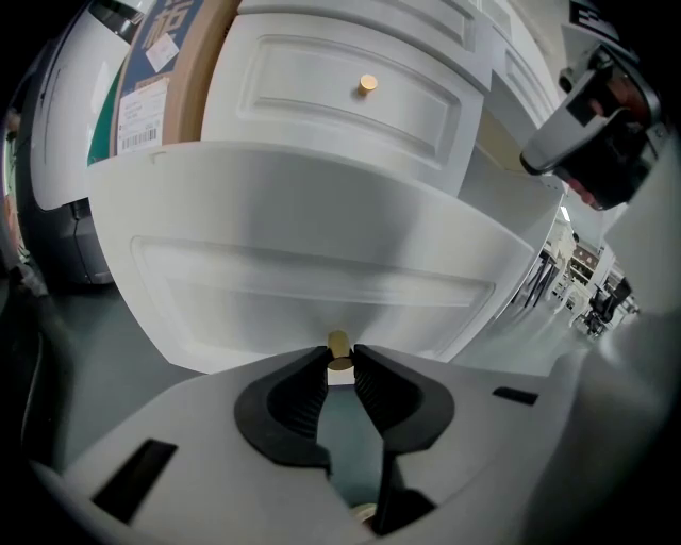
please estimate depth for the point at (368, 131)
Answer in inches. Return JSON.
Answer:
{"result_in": 6.3}
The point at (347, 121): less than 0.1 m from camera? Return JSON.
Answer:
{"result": false}
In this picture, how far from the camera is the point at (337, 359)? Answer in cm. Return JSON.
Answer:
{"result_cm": 10.5}
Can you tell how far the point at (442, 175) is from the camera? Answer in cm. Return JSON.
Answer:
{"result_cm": 19.7}
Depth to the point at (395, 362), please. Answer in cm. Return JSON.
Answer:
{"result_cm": 7.7}
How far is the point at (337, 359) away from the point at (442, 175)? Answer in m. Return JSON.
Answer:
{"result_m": 0.274}
